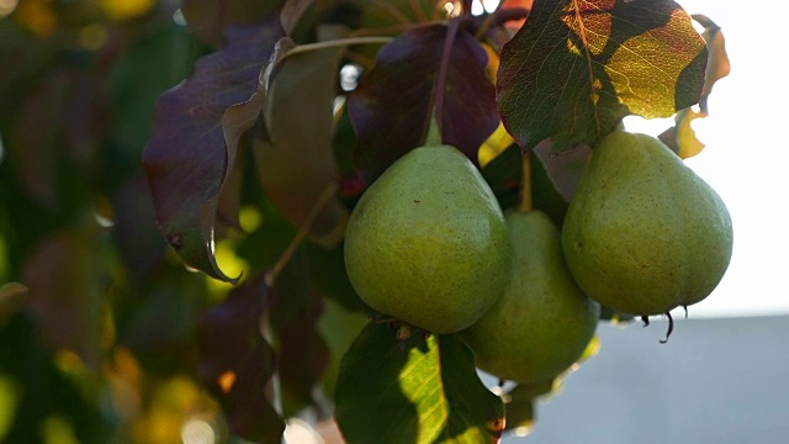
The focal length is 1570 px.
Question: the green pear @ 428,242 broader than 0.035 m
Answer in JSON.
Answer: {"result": true}

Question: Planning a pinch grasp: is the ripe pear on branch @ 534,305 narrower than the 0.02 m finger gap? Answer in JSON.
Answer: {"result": false}

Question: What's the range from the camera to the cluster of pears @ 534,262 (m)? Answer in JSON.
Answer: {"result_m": 0.660}

